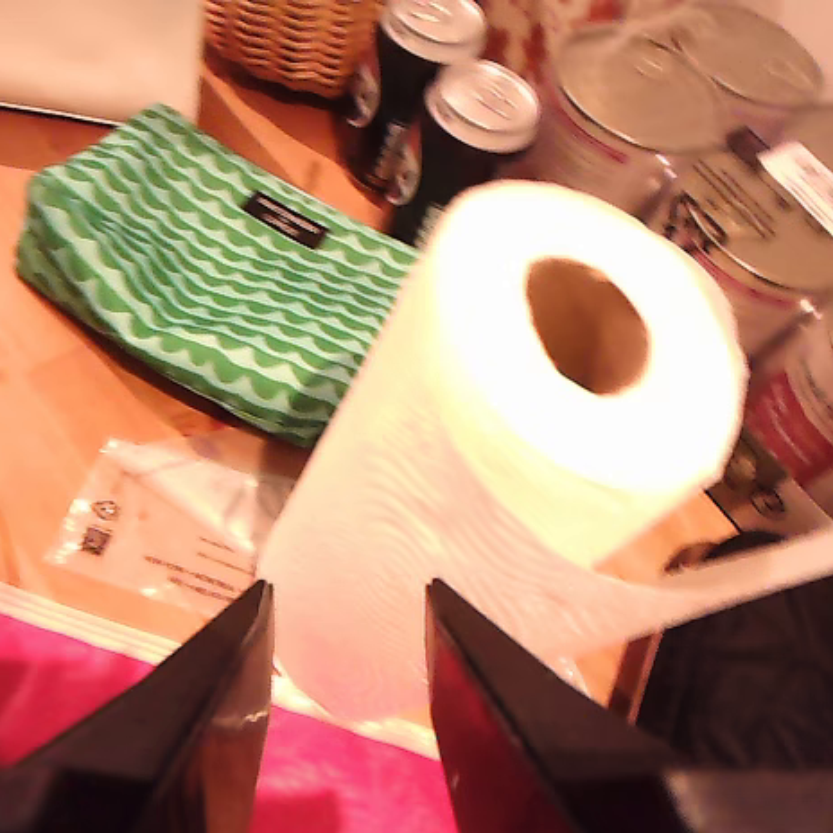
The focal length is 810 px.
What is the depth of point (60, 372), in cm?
41.9
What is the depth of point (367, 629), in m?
0.274
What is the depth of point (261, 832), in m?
0.331
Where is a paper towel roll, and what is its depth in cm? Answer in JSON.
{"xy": [546, 394], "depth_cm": 20.1}
